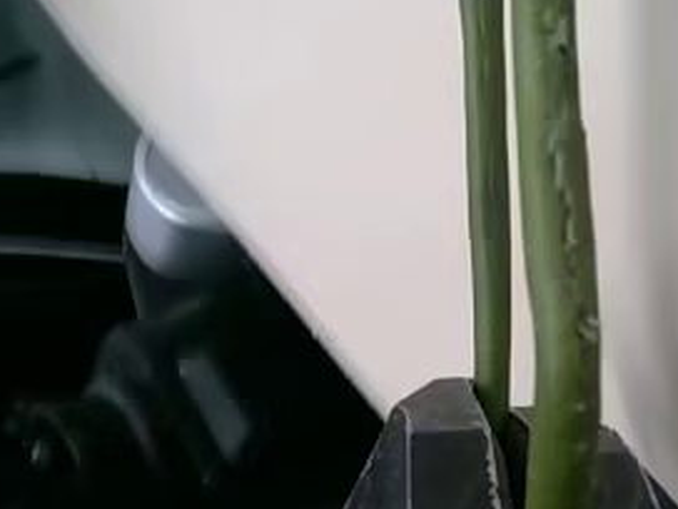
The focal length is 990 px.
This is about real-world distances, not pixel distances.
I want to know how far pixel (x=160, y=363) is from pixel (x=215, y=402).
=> approximately 2.9 cm
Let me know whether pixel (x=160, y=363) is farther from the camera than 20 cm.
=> yes
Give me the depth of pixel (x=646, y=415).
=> approximately 11.0 cm
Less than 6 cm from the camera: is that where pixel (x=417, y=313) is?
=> no
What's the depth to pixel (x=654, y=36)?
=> approximately 10.5 cm
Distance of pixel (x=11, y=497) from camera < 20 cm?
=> no
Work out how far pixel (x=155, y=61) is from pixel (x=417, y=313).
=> approximately 8.3 cm
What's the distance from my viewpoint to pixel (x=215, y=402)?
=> approximately 35.0 cm
